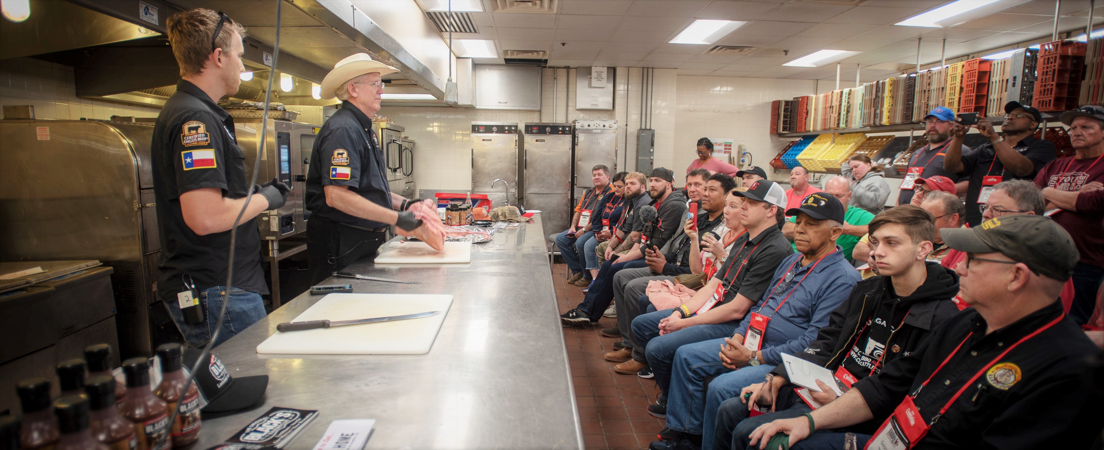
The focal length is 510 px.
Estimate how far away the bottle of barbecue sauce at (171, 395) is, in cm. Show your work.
Edge pixels: (159, 346), (193, 441)
Actual size: about 16.8 cm
Apparent size = sqrt((193 - 159)^2 + (441 - 346)^2) = 101 px
Distance = focal length * actual size / apparent size = 510 * 16.8 / 101 = 84.8 cm
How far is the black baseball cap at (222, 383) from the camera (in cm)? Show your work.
Edge pixels: (182, 359), (265, 392)
Actual size: about 17.6 cm
Apparent size = sqrt((265 - 182)^2 + (392 - 359)^2) = 89 px
Distance = focal length * actual size / apparent size = 510 * 17.6 / 89 = 100.9 cm
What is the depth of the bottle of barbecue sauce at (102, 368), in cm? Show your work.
Edge pixels: (91, 345), (119, 403)
Actual size: about 9.4 cm
Apparent size = sqrt((119 - 91)^2 + (403 - 345)^2) = 64 px
Distance = focal length * actual size / apparent size = 510 * 9.4 / 64 = 74.9 cm
